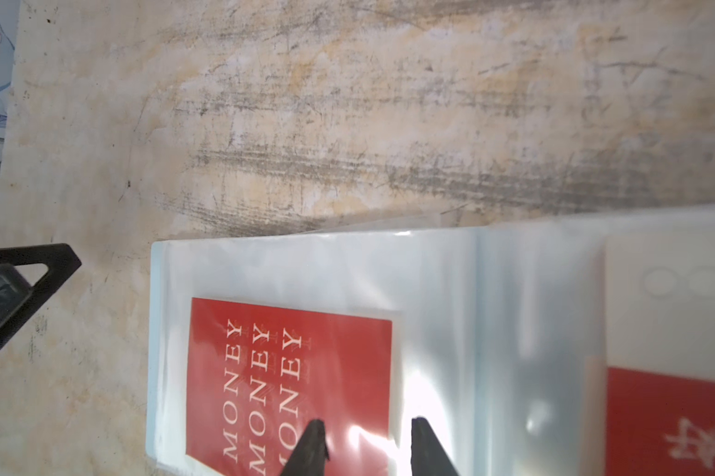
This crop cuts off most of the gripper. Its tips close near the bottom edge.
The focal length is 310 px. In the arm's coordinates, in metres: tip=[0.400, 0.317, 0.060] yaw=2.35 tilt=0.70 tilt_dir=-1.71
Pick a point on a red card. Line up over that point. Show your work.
Red card: pixel (282, 367)
Spot straight below the gripper: (411, 401)
Gap right in the picture ≈ -0.068 m
Gap up in the picture ≈ 0.005 m
Picture right, in the arm's axes = (cos(yaw), sin(yaw)) = (cos(2.35), sin(2.35)) = (-0.703, 0.711)
Picture up, in the arm's axes = (-sin(yaw), cos(yaw)) = (-0.711, -0.703)
Move = gap right × picture right + gap up × picture up = -0.068 × (-0.703, 0.711) + 0.005 × (-0.711, -0.703) = (0.044, -0.052) m
New position = tip + move = (0.400, 0.317) + (0.044, -0.052) = (0.444, 0.265) m
Distance to move = √(0.044² + (-0.052)²) = 0.068 m
Lined up before the move (within 0.02 m)? 0.068 ≥ 0.02, so no
